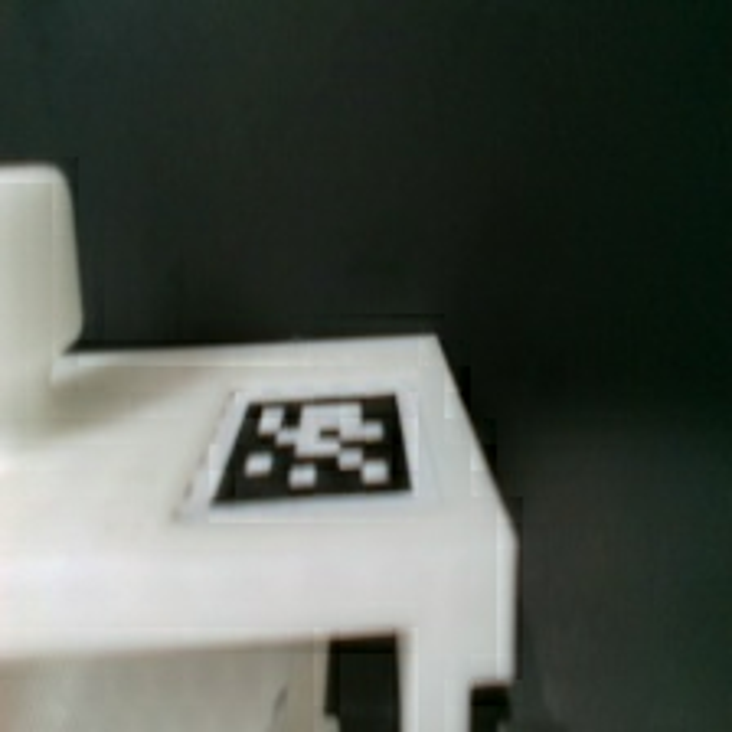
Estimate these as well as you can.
Q1. What's the range from the camera to pixel (86,249) in centimetres? Write numbers in words.
A1. nine centimetres

Q2. How far apart are pixel (86,249) and pixel (661,236) in real space, point to point in centimetres? Write numbers in words.
A2. ten centimetres

Q3. What's the camera's distance to pixel (40,109) in centimetres? Write numbers in words.
A3. nine centimetres

Q4. distance from pixel (40,109) to pixel (285,66) in centimetres? Write numbers in words.
A4. four centimetres

